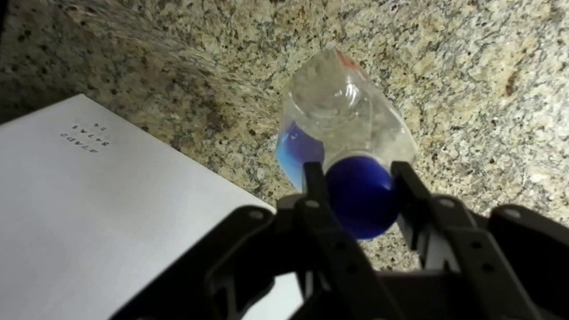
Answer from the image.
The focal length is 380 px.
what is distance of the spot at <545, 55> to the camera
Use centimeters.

42.7 cm

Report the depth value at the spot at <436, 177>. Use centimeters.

51.2 cm

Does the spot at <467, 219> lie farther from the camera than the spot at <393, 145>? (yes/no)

no

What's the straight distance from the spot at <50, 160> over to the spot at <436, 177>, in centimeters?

44.1 cm

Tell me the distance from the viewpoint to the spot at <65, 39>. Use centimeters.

39.3 cm

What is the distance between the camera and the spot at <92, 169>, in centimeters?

33.7 cm

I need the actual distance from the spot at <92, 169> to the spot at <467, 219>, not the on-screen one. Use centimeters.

31.3 cm

